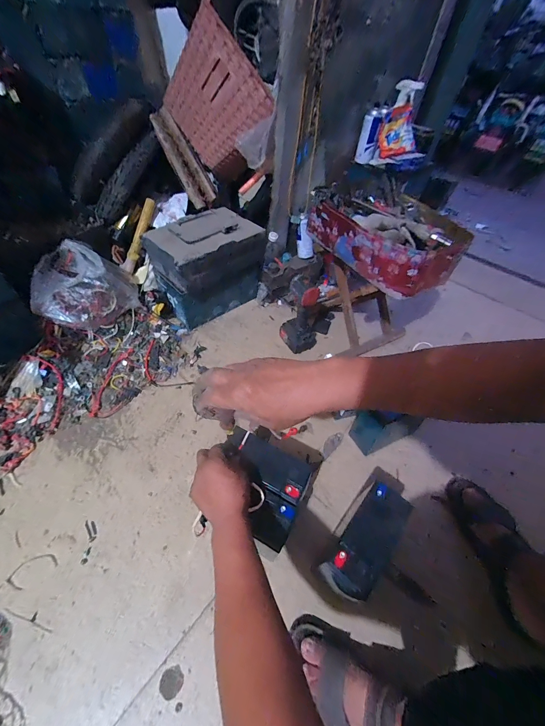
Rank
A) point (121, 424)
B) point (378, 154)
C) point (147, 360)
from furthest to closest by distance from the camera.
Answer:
point (378, 154) → point (147, 360) → point (121, 424)

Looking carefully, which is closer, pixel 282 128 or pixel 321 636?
pixel 321 636

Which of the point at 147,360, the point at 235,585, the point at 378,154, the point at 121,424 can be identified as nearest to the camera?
the point at 235,585

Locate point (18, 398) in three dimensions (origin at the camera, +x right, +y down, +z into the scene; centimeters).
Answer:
(-67.4, 9.5, 75.9)

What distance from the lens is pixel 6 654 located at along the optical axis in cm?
48.1

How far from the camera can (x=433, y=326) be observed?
1.154m

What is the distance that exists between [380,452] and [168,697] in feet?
2.056

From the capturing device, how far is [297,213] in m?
1.008

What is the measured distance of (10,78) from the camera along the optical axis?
0.726 meters

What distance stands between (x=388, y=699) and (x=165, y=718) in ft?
1.144

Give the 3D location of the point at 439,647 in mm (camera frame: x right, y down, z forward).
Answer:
(298, 508, 510)

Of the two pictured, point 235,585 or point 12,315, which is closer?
point 235,585

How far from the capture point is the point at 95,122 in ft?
3.044

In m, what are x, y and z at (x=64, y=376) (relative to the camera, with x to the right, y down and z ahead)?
(-0.589, 0.038, 0.810)

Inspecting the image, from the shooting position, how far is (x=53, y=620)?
0.508 metres

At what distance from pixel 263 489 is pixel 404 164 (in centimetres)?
119.9

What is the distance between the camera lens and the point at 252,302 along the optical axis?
1.099 metres

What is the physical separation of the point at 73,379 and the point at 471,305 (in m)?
1.553

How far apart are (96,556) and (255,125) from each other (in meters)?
1.114

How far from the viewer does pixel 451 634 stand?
1.703 feet

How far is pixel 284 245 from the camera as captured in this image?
1.058 meters

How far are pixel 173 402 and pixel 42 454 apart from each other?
31.9 centimetres
